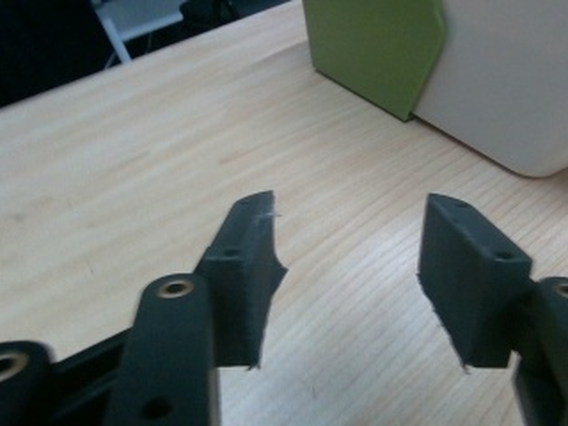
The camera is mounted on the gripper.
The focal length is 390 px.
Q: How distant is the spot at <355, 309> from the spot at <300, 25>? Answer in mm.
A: 354
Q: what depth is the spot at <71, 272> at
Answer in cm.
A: 22.0
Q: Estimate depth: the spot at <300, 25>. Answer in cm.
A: 42.0
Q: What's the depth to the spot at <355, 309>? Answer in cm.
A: 16.8
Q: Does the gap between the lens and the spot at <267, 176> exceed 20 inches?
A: No.
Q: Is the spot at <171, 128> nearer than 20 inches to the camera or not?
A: Yes.
